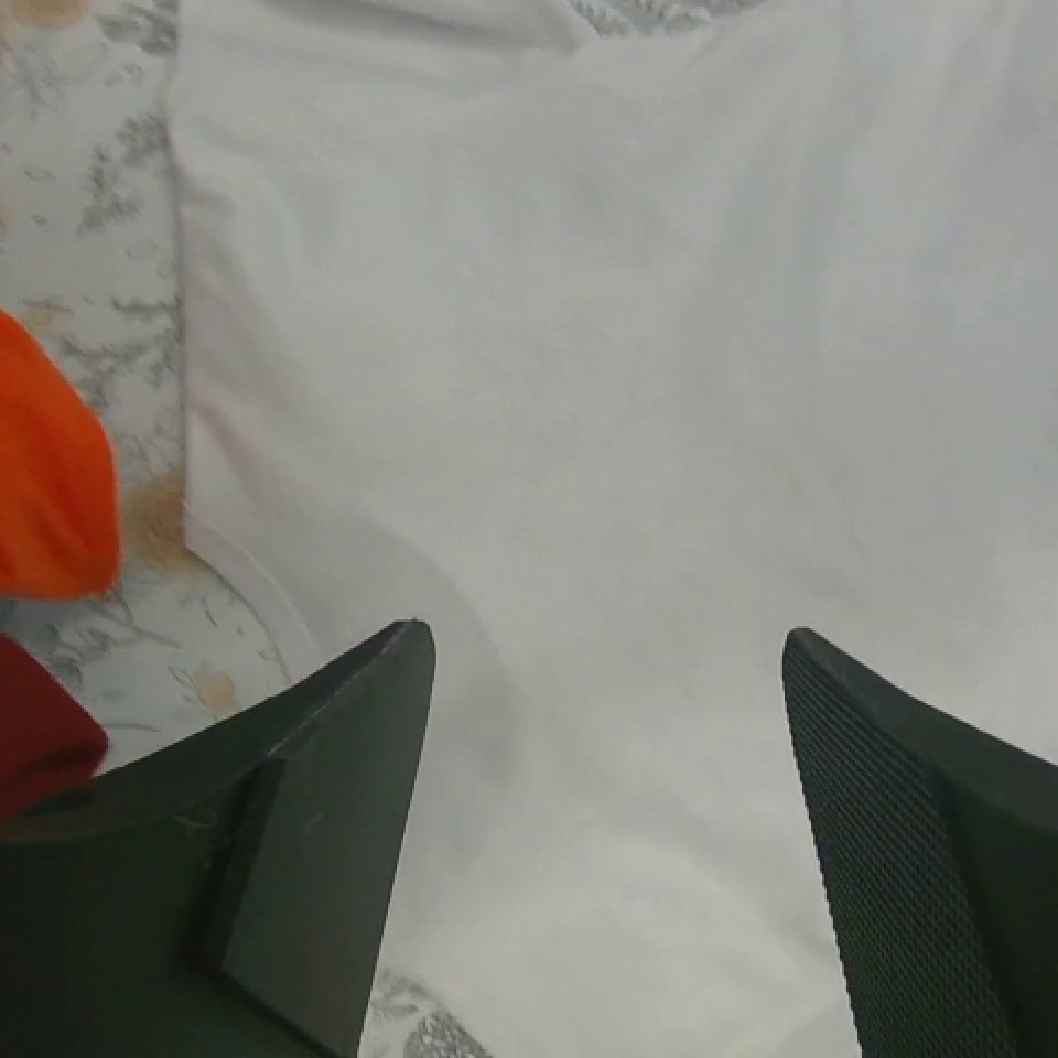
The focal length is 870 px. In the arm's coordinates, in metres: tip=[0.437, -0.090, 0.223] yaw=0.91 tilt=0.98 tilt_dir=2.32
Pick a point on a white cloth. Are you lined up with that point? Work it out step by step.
White cloth: pixel (893, 325)
Where the gripper would land if lowered vertically: (485, 623)
Gap right in the picture ~ 0.184 m
Gap up in the picture ~ 0.138 m
Picture right, in the arm's axes = (cos(yaw), sin(yaw)) = (cos(0.91), sin(0.91)) = (0.614, 0.790)
Picture up, in the arm's axes = (-sin(yaw), cos(yaw)) = (-0.790, 0.614)
Move = gap right * picture right + gap up * picture up = 0.184 * (0.614, 0.790) + 0.138 * (-0.790, 0.614) = (0.004, 0.230) m
New position = tip + move = (0.437, -0.090) + (0.004, 0.230) = (0.441, 0.140) m
Length of the move = sqrt(0.004**2 + 0.230**2) = 0.230 m
Lined up (within 0.02 m)? 0.230 >= 0.02, so no
